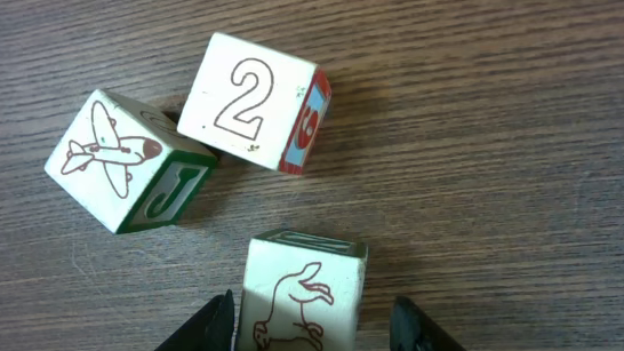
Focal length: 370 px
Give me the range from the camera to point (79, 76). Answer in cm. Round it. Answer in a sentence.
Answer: It's about 14 cm away.
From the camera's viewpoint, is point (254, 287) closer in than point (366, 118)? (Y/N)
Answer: Y
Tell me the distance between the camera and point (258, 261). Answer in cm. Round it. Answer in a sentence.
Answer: The depth is 9 cm.
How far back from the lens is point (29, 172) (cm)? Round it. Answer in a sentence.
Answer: It's roughly 14 cm from the lens.
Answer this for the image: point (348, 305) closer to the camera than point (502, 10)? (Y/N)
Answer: Y
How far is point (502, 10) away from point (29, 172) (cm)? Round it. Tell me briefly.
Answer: About 18 cm apart.
